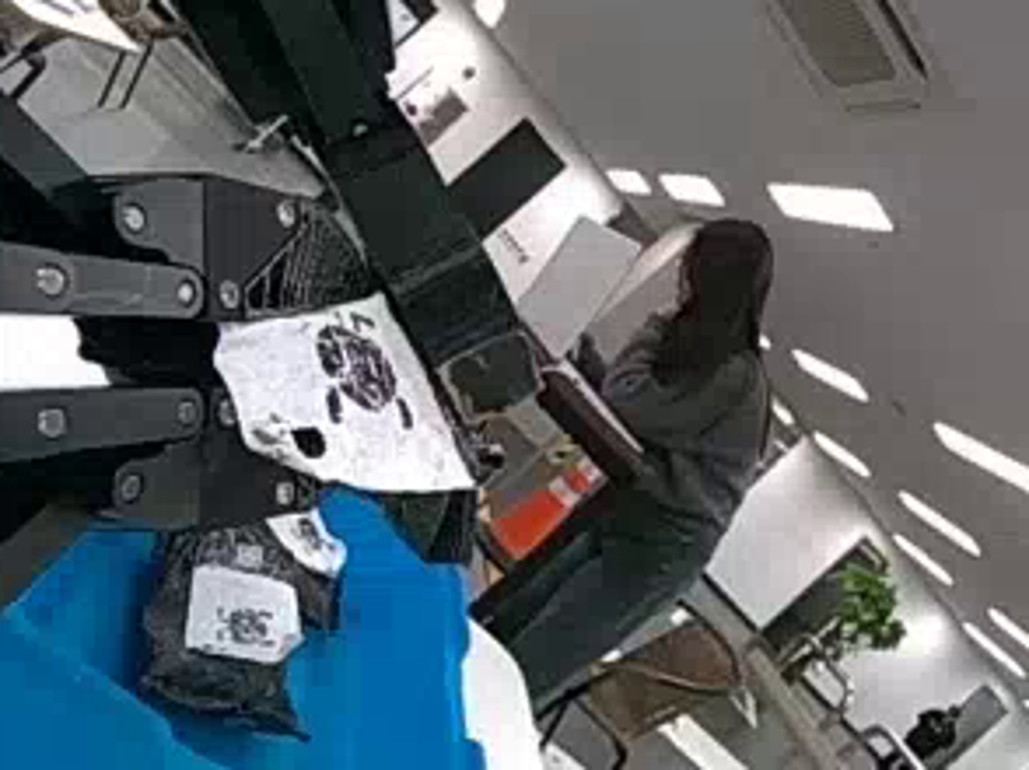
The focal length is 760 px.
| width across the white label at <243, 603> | 5.2 cm |
